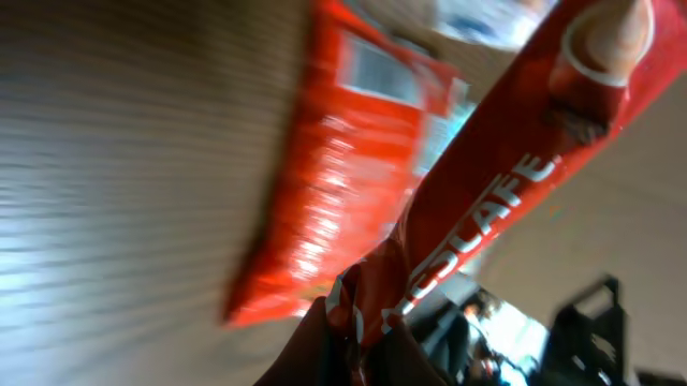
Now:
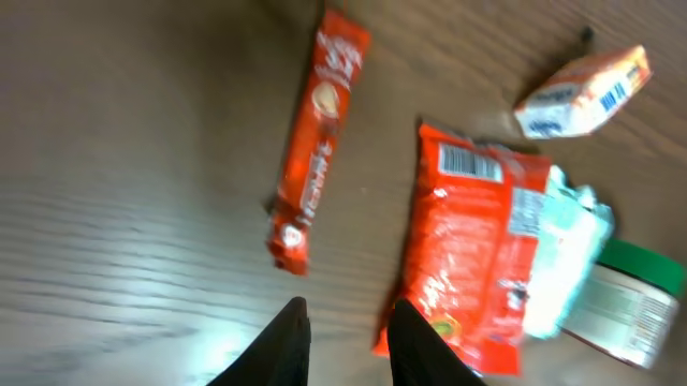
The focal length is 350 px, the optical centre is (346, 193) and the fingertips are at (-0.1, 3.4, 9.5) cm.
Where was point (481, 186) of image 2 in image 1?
[394, 111]
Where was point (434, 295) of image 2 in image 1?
[310, 264]
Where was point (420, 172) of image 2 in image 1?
[310, 80]
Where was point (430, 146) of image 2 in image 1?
[333, 37]
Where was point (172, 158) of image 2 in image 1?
out of view
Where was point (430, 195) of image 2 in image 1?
[323, 124]
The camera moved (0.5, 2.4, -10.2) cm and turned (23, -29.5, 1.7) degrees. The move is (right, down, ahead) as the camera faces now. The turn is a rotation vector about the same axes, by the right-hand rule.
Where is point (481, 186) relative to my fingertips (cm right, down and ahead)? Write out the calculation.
In image 1: (394, 111)
Lens distortion: small
Without the rotation = (394, 111) rotated by (-23, 29.5, -1.7) degrees = (612, 250)
Shift in x = 612 − 481 = 131 px
Pixels from centre = 612 − 346 = 266 px
Depth = (focal length × move right − pixels from centre × move ahead) ÷ shift = (350 × 0.5 − 266 × (-10.2)) ÷ 131 = (175 − (-2713.2)) ÷ 131 = 2888.2 ÷ 131 = 22.0 cm
Right of the camera = (x − centre x) × depth ÷ focal length = (481 − 346) × 22.0 ÷ 350 = 8.5 cm
Down from the camera = (y − centre y) × depth ÷ focal length = (186 − 193) × 22.0 ÷ 350 = -0.4 cm
Offset = (right, down, depth) − fingertips = (8.5, -0.4, 22.0) − (-0.1, 3.4, 9.5) = (8.6, -3.8, 12.5) cm
Between the fingers? no
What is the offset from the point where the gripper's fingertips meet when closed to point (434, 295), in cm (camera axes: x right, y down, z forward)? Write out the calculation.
In image 1: (310, 264)
Lens distortion: small
Without the rotation = (310, 264) rotated by (-23, 29.5, -1.7) degrees = (520, 452)
Shift in y = 452 − 295 = 157 px
Pixels from centre = 452 − 193 = 259 px
Depth = (focal length × move down − pixels from centre × move ahead) ÷ shift = (350 × 2.4 − 259 × (-10.2)) ÷ 157 = (840 − (-2641.8)) ÷ 157 = 3481.8 ÷ 157 = 22.2 cm
Right of the camera = (x − centre x) × depth ÷ focal length = (434 − 346) × 22.2 ÷ 350 = 5.6 cm
Down from the camera = (y − centre y) × depth ÷ focal length = (295 − 193) × 22.2 ÷ 350 = 6.5 cm
Offset = (right, down, depth) − fingertips = (5.6, 6.5, 22.2) − (-0.1, 3.4, 9.5) = (5.7, 3.1, 12.7) cm
Between the fingers? no
